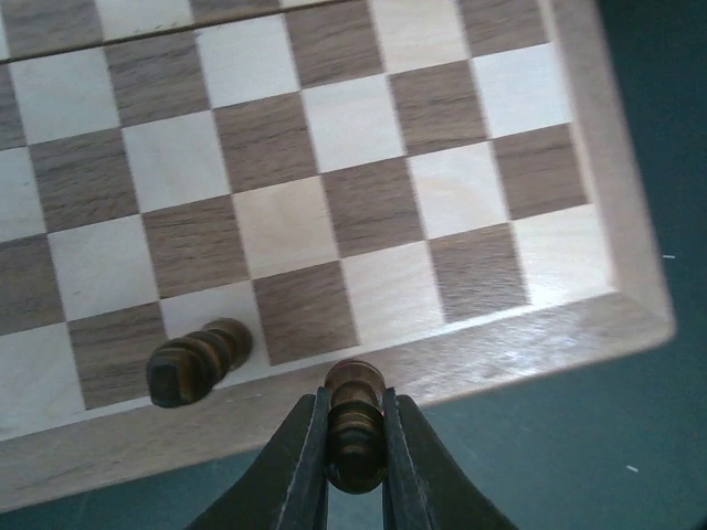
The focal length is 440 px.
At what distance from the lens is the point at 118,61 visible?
5.68 inches

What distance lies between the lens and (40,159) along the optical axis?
0.141 meters

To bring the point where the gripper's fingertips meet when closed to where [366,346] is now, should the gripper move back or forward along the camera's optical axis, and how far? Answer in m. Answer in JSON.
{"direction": "forward", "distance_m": 0.051}

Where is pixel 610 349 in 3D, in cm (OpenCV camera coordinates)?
(9.1, 2.9, 15.3)

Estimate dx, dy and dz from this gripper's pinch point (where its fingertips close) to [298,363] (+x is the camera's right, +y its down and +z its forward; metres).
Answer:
(-0.020, -0.001, 0.050)

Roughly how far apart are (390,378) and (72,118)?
13.7 centimetres

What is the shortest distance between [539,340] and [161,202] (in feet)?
0.452

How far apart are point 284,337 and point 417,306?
0.151 feet

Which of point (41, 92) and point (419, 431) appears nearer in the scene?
point (419, 431)

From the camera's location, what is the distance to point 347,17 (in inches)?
5.92

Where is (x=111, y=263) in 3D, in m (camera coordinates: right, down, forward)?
(-0.081, -0.002, 0.142)

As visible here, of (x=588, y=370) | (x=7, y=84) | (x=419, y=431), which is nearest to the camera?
(x=419, y=431)

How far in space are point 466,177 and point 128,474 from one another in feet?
0.495

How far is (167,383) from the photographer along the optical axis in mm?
90

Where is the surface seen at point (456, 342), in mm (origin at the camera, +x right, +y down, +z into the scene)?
(35, 26, 149)

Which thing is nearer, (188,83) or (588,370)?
(188,83)

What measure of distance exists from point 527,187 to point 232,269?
10.6 centimetres

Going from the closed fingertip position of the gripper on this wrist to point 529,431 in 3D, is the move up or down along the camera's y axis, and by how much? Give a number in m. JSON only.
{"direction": "down", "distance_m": 0.033}

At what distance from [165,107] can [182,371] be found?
3.81 inches

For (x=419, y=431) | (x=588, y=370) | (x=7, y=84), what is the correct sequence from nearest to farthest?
1. (x=419, y=431)
2. (x=7, y=84)
3. (x=588, y=370)

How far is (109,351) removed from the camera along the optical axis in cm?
14.1

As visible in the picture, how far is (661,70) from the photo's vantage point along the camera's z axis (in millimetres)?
185

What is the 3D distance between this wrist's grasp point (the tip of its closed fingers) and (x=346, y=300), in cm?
5.6

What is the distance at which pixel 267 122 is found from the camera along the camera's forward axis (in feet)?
0.483

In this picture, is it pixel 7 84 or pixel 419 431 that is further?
pixel 7 84

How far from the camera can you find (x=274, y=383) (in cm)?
14.4

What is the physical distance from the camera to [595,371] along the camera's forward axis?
0.581 ft
